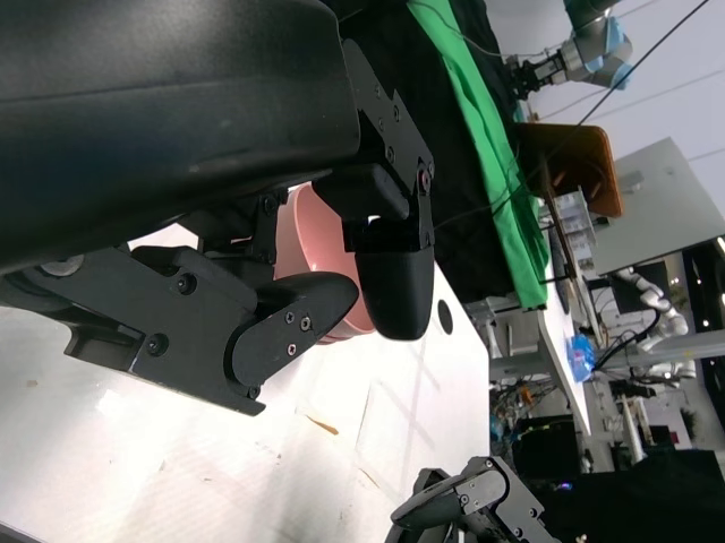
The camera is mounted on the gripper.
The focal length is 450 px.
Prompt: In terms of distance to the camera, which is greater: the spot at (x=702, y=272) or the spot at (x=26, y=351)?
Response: The spot at (x=702, y=272)

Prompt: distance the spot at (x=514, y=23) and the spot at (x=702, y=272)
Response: Approximately 3.87 metres

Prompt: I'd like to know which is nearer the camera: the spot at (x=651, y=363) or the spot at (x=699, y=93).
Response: The spot at (x=699, y=93)

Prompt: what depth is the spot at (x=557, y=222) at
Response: Approximately 1.03 metres

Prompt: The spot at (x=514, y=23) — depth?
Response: Approximately 1.58 metres

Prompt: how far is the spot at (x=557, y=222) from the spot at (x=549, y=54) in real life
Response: Approximately 0.60 metres

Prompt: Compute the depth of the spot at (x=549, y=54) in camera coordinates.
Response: Approximately 1.31 metres

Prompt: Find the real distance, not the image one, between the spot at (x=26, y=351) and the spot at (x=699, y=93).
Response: Approximately 2.51 metres

